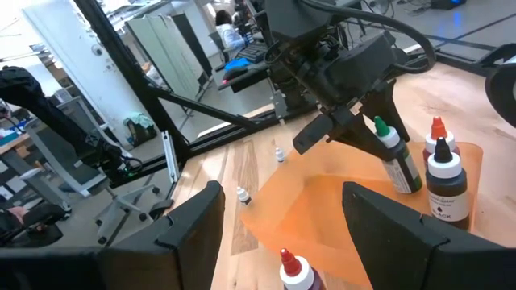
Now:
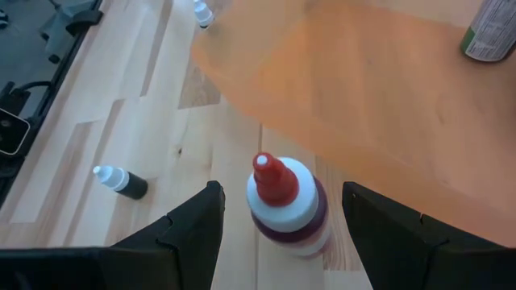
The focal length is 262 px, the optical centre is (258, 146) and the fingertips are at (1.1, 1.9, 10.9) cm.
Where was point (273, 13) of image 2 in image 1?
[285, 189]
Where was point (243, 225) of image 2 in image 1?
out of view
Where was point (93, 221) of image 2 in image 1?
out of view
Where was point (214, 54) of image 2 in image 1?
[253, 216]
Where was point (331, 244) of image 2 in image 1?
out of view
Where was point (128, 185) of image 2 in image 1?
out of view
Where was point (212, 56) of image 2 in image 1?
[251, 217]
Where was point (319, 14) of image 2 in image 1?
[313, 186]
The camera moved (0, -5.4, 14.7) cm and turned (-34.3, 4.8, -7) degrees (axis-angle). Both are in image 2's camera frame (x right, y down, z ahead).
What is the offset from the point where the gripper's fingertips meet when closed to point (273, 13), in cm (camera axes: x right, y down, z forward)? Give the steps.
Match in image 1: (285, 189)
Lens distortion: small, but the shift is too small to rely on once the turn is undone
Depth by eye ≈ 24.3 cm
Right of the camera = (x - centre x) × depth / focal length = (273 - 258) × 24.3 / 262 = 1.4 cm
Down from the camera = (y - centre y) × depth / focal length = (13 - 146) × 24.3 / 262 = -12.3 cm
From the fingertips = (right, down, depth) - fingertips = (1.4, -12.3, 24.3) - (1.1, 1.9, 10.9) = (0.3, -14.2, 13.4) cm
Is that point where the fingertips would close? no
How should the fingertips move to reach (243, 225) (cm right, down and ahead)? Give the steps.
Match in image 1: out of view, so can't triangulate
Depth by eye ≈ 19.3 cm
Right of the camera = (x - centre x) × depth / focal length = (243 - 258) × 19.3 / 262 = -1.1 cm
Down from the camera = (y - centre y) × depth / focal length = (225 - 146) × 19.3 / 262 = 5.8 cm
From the fingertips = (right, down, depth) - fingertips = (-1.1, 5.8, 19.3) - (1.1, 1.9, 10.9) = (-2.2, 3.9, 8.4) cm
Is that point where the fingertips would close? no
